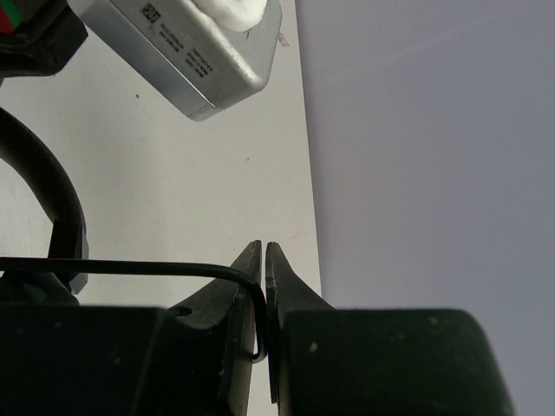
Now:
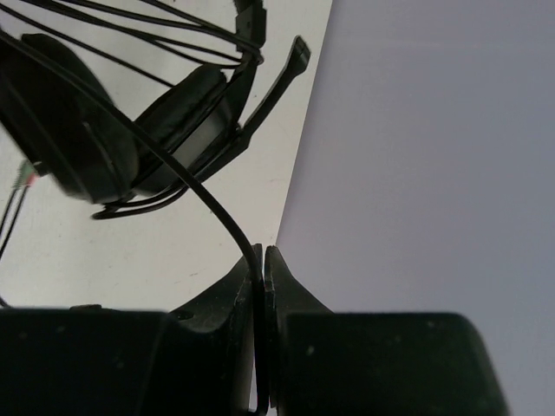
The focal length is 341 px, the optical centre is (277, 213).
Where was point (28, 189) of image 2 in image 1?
hidden
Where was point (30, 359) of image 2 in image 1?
on the gripper
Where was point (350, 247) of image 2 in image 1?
[403, 282]
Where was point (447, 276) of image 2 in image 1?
[529, 281]
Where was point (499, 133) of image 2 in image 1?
[515, 102]
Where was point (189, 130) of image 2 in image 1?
moved
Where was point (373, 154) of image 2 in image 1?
[389, 175]
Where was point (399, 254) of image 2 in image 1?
[460, 273]
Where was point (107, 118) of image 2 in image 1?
moved
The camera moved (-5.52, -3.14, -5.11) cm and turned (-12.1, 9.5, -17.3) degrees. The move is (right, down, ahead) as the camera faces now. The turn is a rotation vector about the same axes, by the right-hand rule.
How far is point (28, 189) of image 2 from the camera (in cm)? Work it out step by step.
Match in image 1: hidden, so can't triangulate
Depth by eye ≈ 34.4 cm
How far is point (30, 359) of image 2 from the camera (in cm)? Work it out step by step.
Match in image 1: it moves with the camera, so can't triangulate
Depth by eye ≈ 3.1 cm
